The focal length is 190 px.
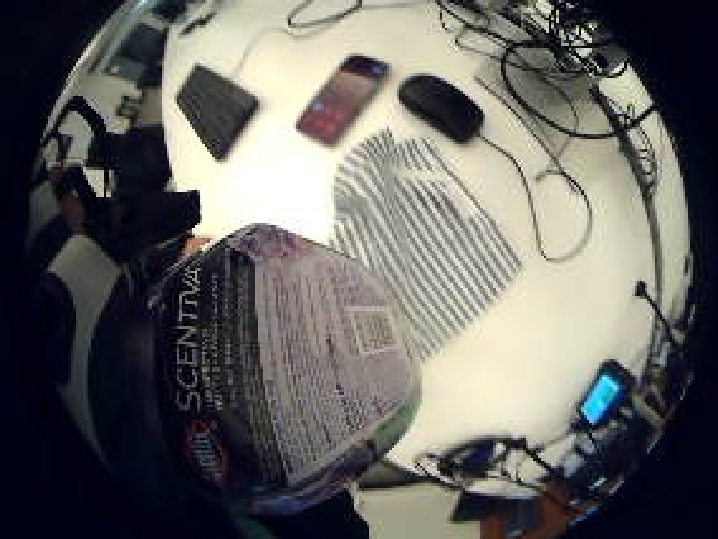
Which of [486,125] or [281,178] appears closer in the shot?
[486,125]

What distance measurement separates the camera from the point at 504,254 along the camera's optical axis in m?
0.19

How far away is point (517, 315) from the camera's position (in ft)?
0.67

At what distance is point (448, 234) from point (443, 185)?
0.06m

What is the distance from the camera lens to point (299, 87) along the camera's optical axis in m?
0.21

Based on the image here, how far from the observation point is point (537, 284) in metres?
0.19

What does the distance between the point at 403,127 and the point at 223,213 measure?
31.5cm

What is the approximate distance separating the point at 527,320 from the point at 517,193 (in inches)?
6.70

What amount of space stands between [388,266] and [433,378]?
0.596ft

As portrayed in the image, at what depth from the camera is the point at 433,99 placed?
15.9 centimetres

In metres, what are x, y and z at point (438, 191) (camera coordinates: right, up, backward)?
(0.090, 0.087, -0.192)

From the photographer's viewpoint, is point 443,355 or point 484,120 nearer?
point 484,120

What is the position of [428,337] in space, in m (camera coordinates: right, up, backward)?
(0.086, -0.088, -0.228)

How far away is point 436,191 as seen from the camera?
7.57 inches

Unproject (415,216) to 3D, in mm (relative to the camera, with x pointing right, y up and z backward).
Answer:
(64, 59, -204)

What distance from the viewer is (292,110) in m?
0.22

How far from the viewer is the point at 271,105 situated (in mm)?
228

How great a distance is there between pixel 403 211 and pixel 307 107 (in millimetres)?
204

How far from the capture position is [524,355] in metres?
0.21

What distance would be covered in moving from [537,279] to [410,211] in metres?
0.20
